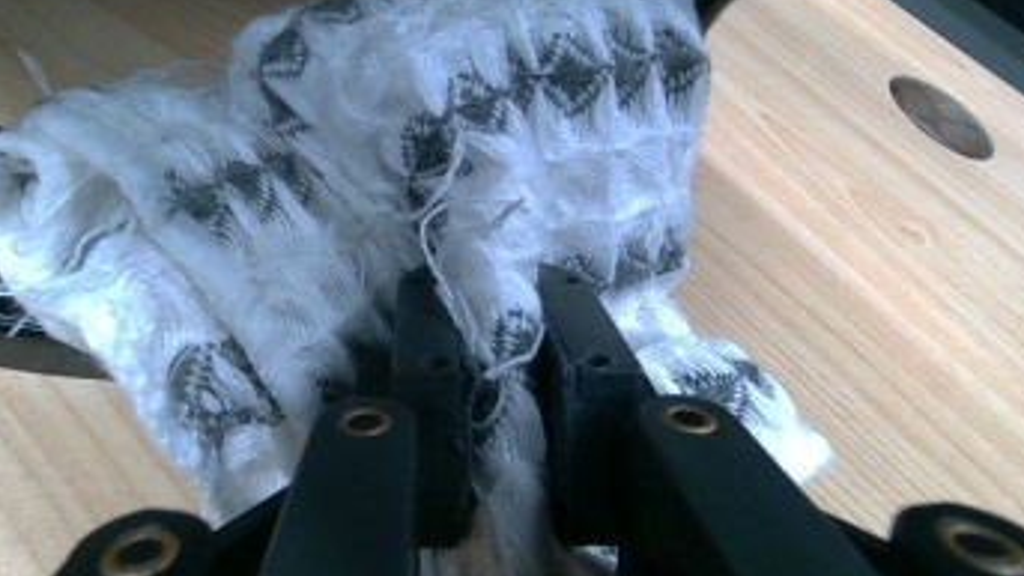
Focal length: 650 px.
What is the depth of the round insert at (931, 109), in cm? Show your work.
True size: about 4.7 cm
Opposite edges: (894, 81), (990, 153)
Size in pixels = sqrt((990 - 894)^2 + (153 - 81)^2) = 120 px
Depth = focal length * true size / size in pixels = 650 * 4.7 / 120 = 25.5 cm
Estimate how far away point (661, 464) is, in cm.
6.3
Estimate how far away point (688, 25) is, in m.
0.11
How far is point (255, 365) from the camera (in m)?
0.09
